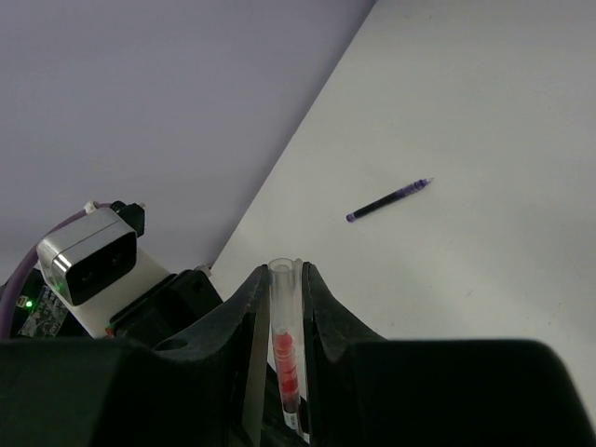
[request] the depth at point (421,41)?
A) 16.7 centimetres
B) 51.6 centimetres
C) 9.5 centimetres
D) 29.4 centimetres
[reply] B
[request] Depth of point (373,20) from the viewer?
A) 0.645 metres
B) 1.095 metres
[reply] A
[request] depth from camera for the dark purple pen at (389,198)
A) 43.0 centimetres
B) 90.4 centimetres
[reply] A
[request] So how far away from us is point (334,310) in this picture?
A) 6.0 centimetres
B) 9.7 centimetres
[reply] B
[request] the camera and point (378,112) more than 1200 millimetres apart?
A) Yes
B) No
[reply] B
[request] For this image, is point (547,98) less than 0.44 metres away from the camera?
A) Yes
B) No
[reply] A
